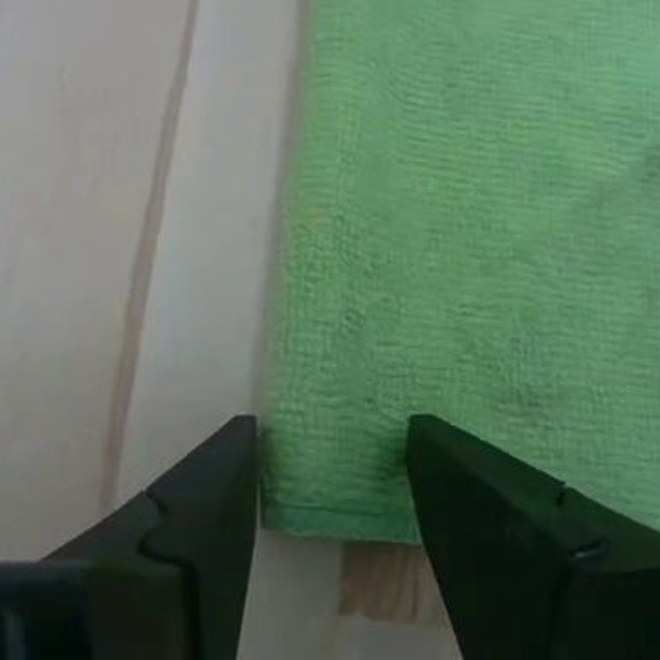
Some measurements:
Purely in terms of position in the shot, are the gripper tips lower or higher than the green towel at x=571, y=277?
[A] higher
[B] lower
[B]

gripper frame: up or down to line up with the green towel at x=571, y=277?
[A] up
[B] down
[A]

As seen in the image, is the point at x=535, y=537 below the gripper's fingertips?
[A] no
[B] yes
[B]

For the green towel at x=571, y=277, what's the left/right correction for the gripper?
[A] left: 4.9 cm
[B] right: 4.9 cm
[B]

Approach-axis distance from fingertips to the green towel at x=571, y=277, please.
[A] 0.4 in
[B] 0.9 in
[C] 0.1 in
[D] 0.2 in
[B]

